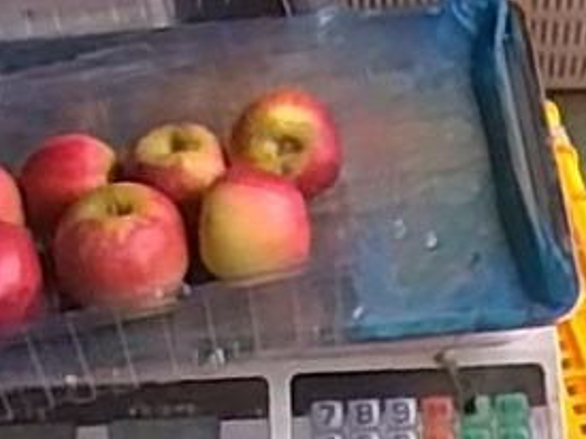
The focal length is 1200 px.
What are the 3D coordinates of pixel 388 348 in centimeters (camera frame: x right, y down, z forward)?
(4.7, 6.4, 59.0)

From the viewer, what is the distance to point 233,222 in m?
0.567

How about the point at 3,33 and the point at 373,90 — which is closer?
the point at 373,90

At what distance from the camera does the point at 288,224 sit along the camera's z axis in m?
0.578

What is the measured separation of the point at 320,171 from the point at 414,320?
0.326ft

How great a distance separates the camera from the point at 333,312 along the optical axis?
57.4 cm

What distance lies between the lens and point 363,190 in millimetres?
637

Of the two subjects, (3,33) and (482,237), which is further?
(3,33)

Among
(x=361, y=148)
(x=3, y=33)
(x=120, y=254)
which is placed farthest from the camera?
(x=3, y=33)

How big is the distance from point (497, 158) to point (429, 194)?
0.044 m

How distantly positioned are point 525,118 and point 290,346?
0.186m

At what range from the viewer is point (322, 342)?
58.1 cm

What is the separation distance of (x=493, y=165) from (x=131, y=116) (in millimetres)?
207

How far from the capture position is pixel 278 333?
22.58 inches

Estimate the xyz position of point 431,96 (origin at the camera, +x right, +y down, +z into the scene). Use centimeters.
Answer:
(7.9, -7.0, 68.0)

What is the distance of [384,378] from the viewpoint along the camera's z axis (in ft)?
1.940

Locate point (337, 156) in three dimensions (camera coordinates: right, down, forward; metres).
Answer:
(0.023, -0.033, 0.625)

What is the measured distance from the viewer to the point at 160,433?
596 millimetres

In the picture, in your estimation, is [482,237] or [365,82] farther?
[365,82]

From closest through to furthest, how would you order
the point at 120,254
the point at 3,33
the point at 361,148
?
the point at 120,254 → the point at 361,148 → the point at 3,33

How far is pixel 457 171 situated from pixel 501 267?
7.5 cm

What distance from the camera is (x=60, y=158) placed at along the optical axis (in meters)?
0.603
